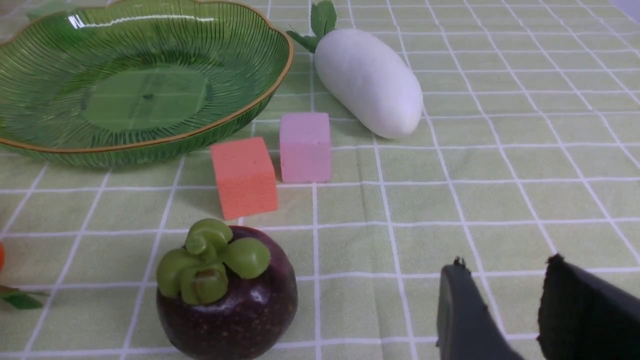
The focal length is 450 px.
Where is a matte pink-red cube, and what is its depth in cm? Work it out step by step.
Position in the image: (305, 130)
Opposite edges: (304, 113), (307, 182)
Span in pixels = sqrt((307 - 304)^2 + (182 - 113)^2) = 69 px
Real span ≈ 4.8 cm
Distance from the camera = focal length * real span / span in pixels = 450 * 4.8 / 69 = 31.3 cm
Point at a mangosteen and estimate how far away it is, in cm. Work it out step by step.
Position in the image: (227, 288)
Opposite edges: (157, 289), (296, 289)
Span in pixels = 296 - 157 = 139 px
Real span ≈ 6.3 cm
Distance from the camera = focal length * real span / span in pixels = 450 * 6.3 / 139 = 20.4 cm
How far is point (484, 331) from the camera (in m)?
0.077
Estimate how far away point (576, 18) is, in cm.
51.6
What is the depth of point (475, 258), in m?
0.270
